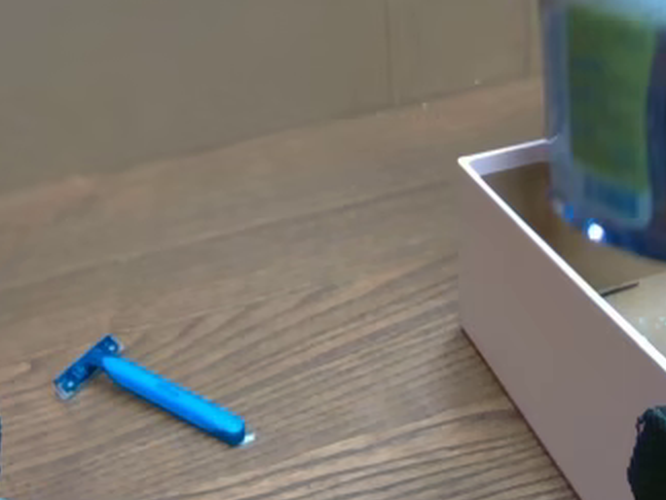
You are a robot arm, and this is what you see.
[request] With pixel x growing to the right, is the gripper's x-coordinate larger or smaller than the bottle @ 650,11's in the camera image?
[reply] smaller
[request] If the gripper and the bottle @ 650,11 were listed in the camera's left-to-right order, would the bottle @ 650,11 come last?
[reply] yes
